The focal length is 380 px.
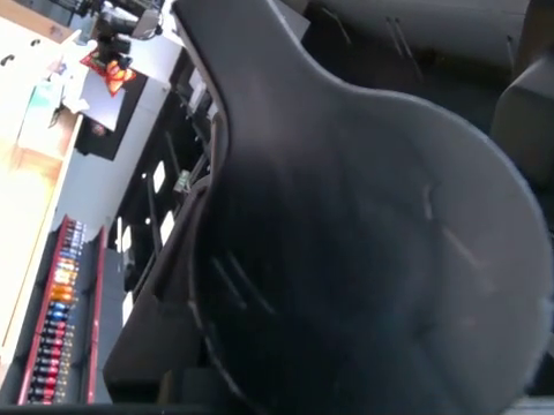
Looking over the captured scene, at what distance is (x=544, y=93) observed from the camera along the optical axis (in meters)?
0.178

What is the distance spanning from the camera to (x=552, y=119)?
0.584 ft

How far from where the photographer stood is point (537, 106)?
0.181 meters

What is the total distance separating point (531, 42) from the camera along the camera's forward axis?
0.196 metres

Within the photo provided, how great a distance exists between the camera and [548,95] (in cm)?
17.7

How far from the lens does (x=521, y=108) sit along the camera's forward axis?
18.6cm

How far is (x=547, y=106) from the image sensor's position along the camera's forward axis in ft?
0.583

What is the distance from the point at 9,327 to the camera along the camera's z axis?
79.6cm
